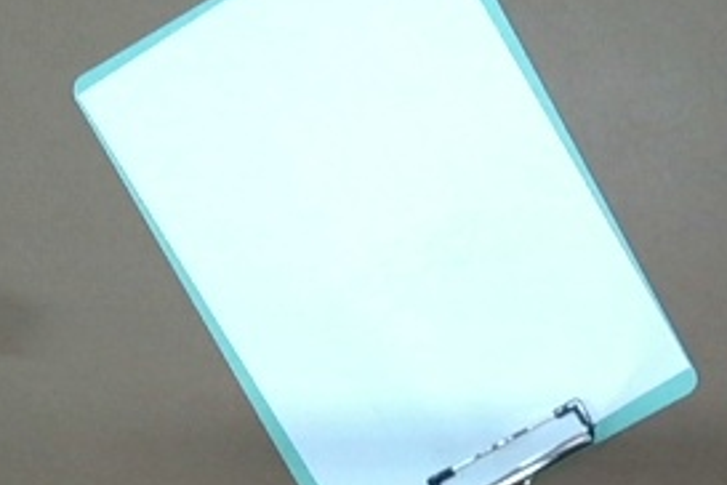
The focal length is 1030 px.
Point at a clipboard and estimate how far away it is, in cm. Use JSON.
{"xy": [339, 142], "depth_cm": 55.4}
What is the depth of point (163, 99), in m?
0.555
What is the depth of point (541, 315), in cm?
56.0
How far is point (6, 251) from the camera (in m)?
0.569
